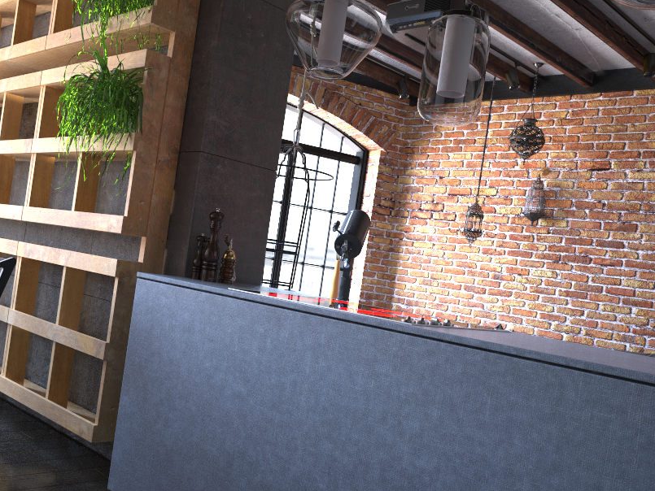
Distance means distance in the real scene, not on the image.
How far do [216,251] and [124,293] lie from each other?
0.42 meters

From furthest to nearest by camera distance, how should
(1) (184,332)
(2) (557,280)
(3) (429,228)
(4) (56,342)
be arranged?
1. (3) (429,228)
2. (2) (557,280)
3. (4) (56,342)
4. (1) (184,332)

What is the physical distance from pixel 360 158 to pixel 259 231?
393 cm

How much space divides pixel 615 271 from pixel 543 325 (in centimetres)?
68

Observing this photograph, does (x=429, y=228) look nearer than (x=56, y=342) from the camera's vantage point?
No

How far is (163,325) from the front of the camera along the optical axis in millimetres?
2535

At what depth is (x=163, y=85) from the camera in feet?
9.47

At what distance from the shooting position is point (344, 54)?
2.62m

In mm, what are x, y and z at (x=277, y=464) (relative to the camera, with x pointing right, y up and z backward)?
(-143, -633, -2056)

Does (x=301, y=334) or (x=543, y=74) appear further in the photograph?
(x=543, y=74)

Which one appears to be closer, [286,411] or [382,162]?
[286,411]

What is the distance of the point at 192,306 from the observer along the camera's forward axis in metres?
2.43

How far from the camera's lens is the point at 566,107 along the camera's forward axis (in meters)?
5.74

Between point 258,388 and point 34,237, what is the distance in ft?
7.20

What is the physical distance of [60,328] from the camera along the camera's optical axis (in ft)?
10.0

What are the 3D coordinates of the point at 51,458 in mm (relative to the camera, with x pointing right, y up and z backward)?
(-1156, -895, -2964)

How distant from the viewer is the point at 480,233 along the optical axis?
230 inches

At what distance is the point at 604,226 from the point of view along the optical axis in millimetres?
5408

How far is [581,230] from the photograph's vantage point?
18.1 feet

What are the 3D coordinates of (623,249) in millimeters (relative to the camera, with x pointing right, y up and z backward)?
(2149, -35, -5291)

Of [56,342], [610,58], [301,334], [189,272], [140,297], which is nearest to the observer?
[301,334]

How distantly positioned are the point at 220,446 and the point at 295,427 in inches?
13.8

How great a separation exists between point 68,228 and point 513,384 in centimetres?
263
